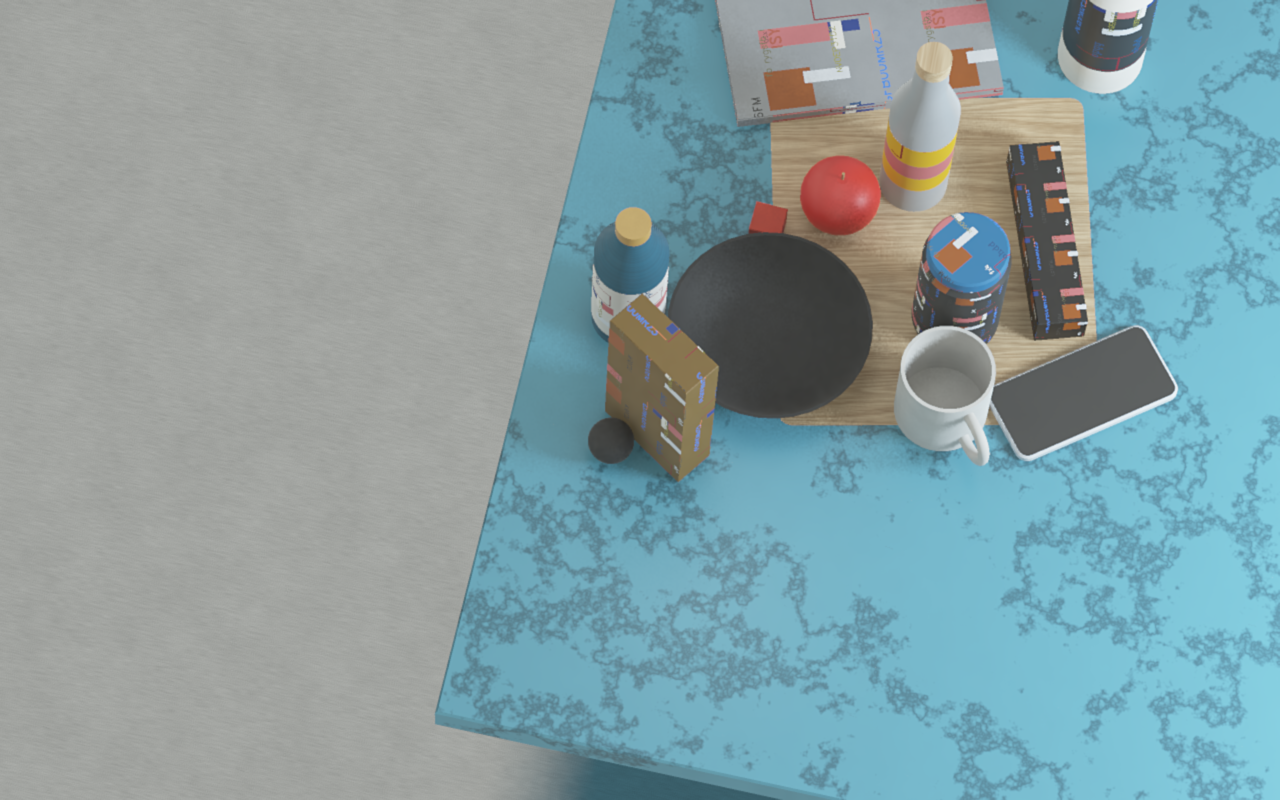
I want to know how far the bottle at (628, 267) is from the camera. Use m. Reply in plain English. Close to 4.24 metres.
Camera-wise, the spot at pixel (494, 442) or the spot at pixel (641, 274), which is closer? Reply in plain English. Closer: the spot at pixel (641, 274)
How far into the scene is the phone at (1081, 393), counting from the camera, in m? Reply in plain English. 4.35 metres or so.
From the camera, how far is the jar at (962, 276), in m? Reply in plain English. Approximately 4.25 metres.
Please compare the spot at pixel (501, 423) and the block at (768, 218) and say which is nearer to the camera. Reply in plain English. It looks like the block at (768, 218) is nearer.
